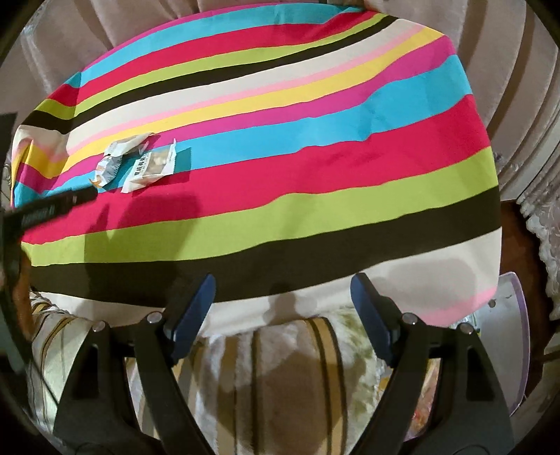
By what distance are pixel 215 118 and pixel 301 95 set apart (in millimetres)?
137

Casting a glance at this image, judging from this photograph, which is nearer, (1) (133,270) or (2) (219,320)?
(2) (219,320)

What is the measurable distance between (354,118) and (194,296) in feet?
0.88

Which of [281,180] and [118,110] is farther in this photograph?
[118,110]

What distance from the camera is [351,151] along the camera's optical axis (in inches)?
8.95

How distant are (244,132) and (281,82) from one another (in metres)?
0.14

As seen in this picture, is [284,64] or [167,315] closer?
[167,315]

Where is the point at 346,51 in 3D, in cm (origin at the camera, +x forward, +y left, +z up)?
(28.8, -11.9, 31.2)

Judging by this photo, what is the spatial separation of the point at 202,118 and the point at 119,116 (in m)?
0.22

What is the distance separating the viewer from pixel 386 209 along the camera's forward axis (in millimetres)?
193

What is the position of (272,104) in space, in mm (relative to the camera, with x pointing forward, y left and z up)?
(292, 14, 181)

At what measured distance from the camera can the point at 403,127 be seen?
21.7cm

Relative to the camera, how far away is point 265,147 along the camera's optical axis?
243 millimetres

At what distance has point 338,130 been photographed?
9.65 inches

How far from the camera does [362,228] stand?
185mm

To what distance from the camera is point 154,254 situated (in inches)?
7.13

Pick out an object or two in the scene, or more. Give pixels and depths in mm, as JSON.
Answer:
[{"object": "striped tablecloth", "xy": [314, 168], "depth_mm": 218}]

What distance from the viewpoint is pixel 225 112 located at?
0.961 ft
